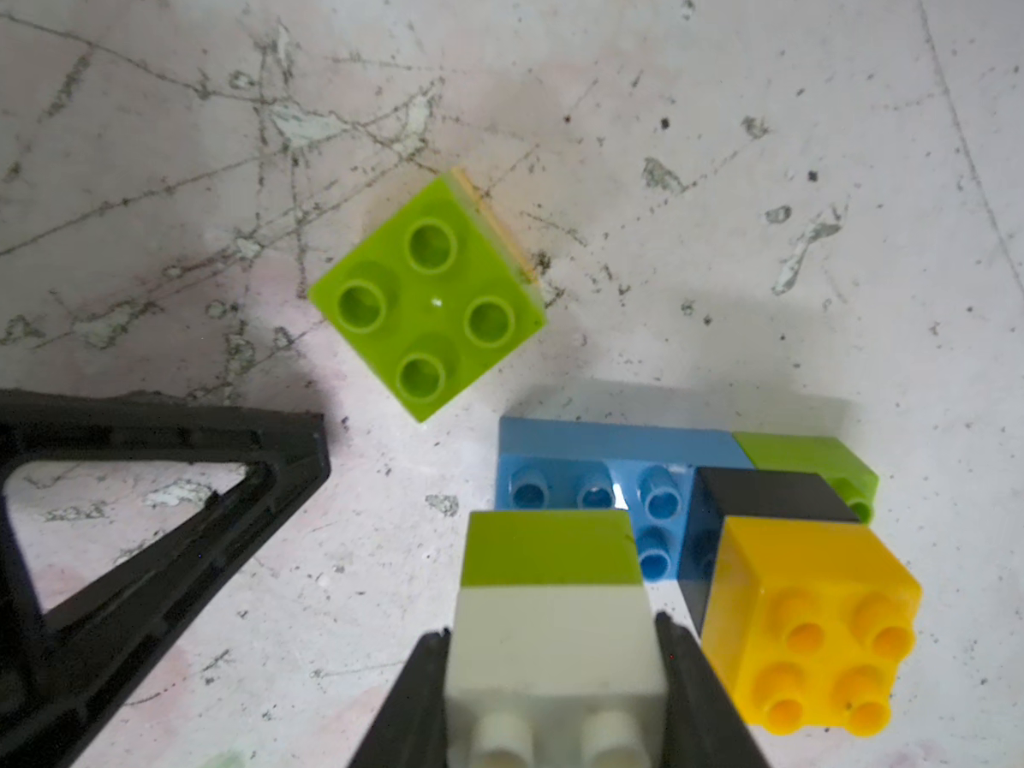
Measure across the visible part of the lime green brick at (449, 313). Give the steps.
Actual size ≈ 3.1 cm
Edges: (379, 229), (493, 366)
Size in the image = √((493 − 379)² + (366 − 229)²) = 178 px
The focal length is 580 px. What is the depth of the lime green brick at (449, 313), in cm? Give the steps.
Distance from the camera = focal length × actual size ÷ size in the image = 580 × 3.1 ÷ 178 = 10.1 cm
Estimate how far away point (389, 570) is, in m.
0.165
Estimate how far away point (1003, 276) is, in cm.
15.2
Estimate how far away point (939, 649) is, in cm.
18.7
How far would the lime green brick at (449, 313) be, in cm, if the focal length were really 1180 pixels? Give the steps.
Distance from the camera = focal length × actual size ÷ size in the image = 1180 × 3.1 ÷ 178 = 20.6 cm
